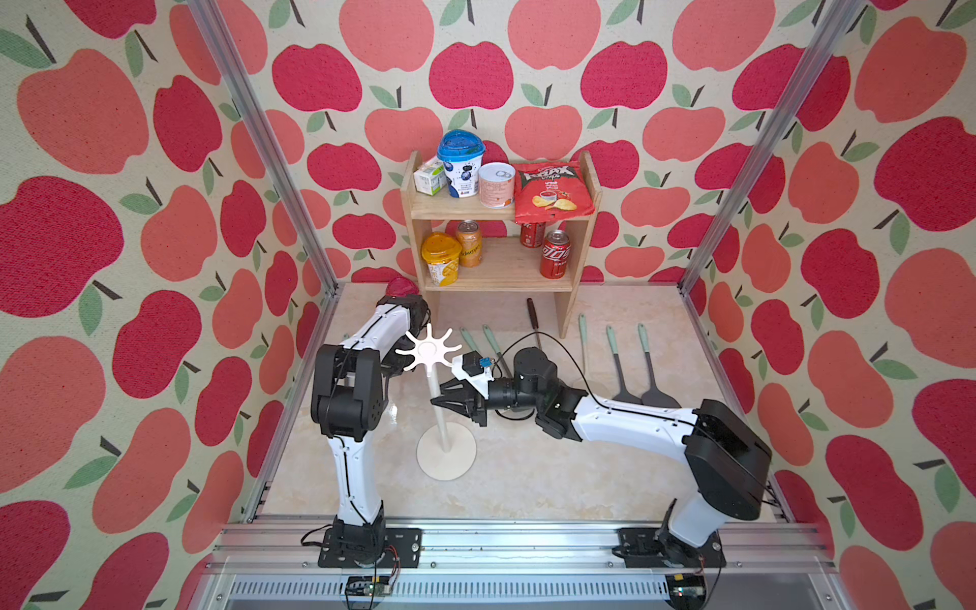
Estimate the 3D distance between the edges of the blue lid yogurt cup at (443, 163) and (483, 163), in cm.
8.0
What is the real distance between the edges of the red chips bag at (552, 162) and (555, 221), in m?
0.157
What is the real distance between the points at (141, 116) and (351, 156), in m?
0.419
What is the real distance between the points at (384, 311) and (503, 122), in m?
0.549
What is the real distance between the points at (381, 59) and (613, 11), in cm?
48.5
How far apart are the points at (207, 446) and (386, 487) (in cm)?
36.2
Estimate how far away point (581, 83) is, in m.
0.835
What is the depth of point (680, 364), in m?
1.042
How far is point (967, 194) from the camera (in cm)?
52.4
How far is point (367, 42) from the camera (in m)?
0.769
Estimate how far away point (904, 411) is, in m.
0.603
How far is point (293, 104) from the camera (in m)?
0.851
